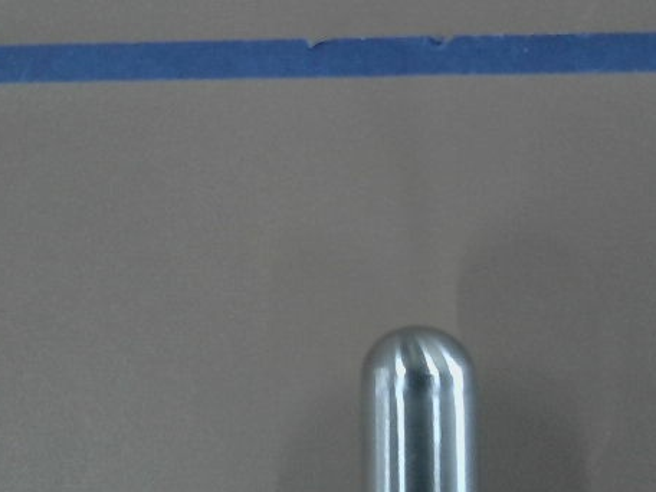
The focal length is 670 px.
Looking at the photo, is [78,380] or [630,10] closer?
[630,10]

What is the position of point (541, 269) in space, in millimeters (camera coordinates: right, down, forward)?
(55, 6, 169)

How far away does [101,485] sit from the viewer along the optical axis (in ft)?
0.61

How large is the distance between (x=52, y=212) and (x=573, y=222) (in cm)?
13.7

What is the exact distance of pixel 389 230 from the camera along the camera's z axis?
0.17 metres

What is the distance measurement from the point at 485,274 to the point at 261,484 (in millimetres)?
82

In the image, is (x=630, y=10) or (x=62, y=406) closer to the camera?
(x=630, y=10)

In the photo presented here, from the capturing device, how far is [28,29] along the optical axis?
0.599ft

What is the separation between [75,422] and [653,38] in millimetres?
182

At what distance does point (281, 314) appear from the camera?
0.18m

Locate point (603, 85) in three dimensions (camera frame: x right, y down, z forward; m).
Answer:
(0.070, -0.041, 0.166)

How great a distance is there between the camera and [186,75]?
0.18 m

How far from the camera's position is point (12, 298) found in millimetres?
186

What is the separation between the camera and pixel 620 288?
167 mm

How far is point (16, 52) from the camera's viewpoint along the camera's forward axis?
0.18 meters

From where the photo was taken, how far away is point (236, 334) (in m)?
0.18

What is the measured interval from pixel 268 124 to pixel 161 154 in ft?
0.10

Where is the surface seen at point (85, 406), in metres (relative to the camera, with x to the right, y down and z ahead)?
(-0.065, 0.043, 0.185)

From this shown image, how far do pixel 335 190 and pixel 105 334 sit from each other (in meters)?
0.07

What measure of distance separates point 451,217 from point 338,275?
0.108 feet

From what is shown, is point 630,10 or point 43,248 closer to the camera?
point 630,10
